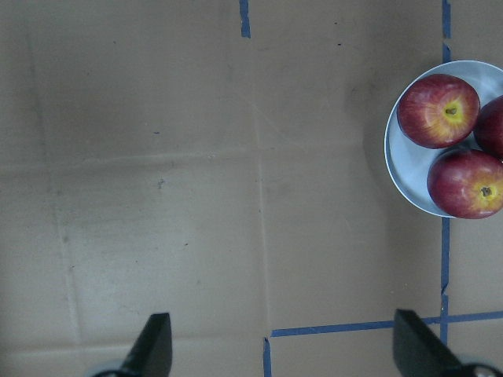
**Question:** Say how far the tool tip is from the plate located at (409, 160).
**Answer:** The fingertips are 34.5 cm from the plate.

**Question:** Say how far the tool tip is from the apple located at (438, 107).
**Answer:** The fingertips are 30.8 cm from the apple located at (438, 107).

